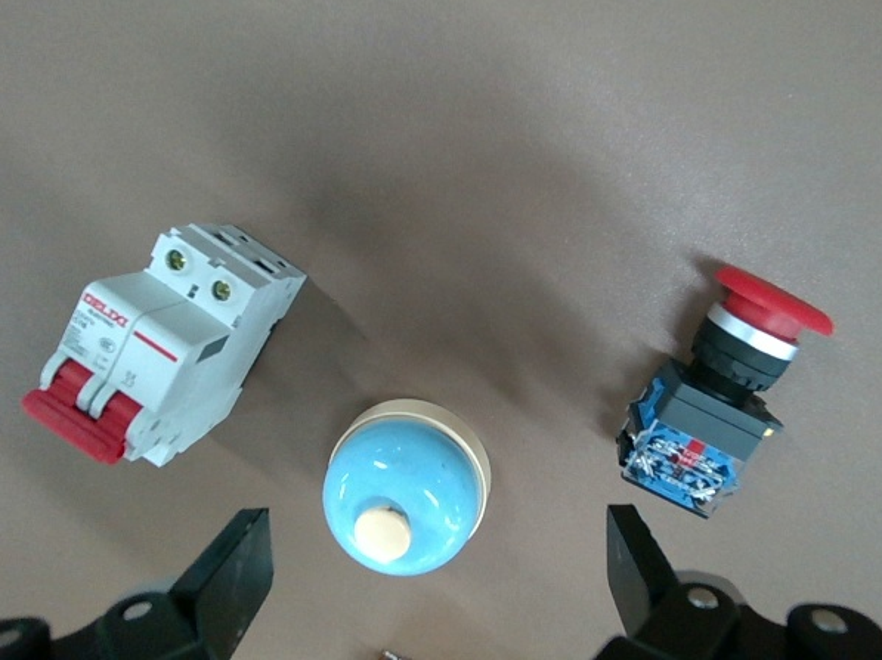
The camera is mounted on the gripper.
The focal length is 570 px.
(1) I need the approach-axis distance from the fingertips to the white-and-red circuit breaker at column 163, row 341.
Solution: 0.5 cm
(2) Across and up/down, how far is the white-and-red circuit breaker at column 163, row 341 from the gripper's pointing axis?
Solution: left: 7.9 cm / up: 5.0 cm
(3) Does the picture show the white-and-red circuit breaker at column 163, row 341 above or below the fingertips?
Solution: above
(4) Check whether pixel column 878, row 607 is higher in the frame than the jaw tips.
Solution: no
